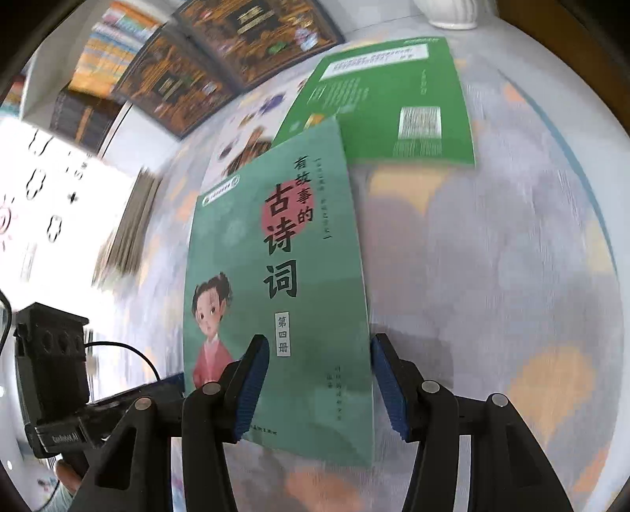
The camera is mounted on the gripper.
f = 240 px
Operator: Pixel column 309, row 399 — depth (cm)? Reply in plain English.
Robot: The distance from the camera to pixel column 309, row 399 is 12.8 cm.
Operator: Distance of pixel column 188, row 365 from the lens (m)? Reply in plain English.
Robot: The z-distance from the camera to pixel column 188, row 365 is 0.189 m.
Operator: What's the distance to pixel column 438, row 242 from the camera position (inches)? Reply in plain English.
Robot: The camera sees pixel column 438, row 242 at a depth of 4.6 in.
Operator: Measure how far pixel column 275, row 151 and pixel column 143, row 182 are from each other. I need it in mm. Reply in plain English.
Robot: From pixel column 275, row 151 to pixel column 143, row 182 it is 365 mm.
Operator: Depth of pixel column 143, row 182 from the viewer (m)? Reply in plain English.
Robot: From the lens, pixel column 143, row 182 is about 0.364 m away.
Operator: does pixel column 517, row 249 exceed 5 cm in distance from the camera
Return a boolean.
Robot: true
